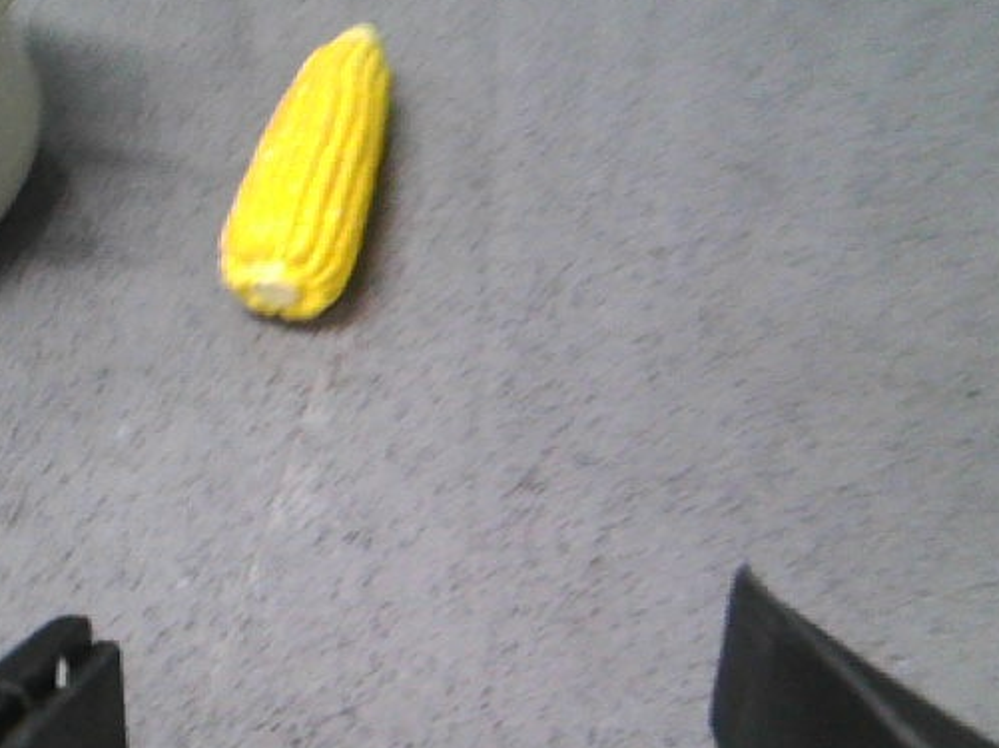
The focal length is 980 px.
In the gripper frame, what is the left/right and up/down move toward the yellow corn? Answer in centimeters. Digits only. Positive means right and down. -3.9, -1.3
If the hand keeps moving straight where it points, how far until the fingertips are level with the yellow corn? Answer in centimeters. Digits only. 26.9
